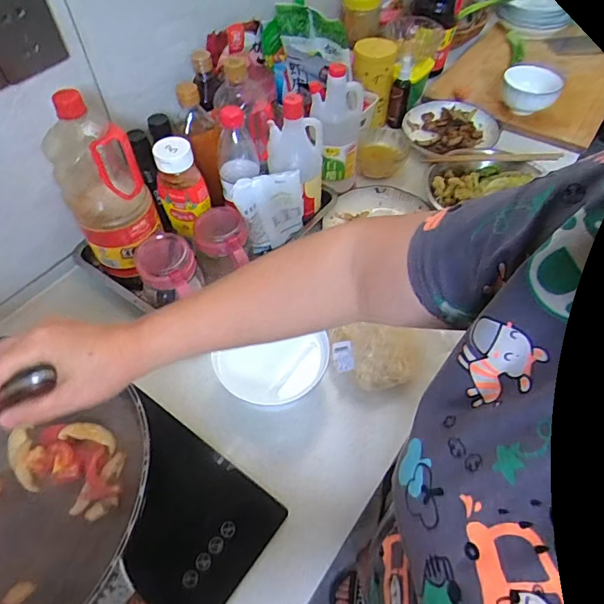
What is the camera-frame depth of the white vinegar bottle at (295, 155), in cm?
72.4
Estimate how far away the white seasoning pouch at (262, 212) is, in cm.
70.0
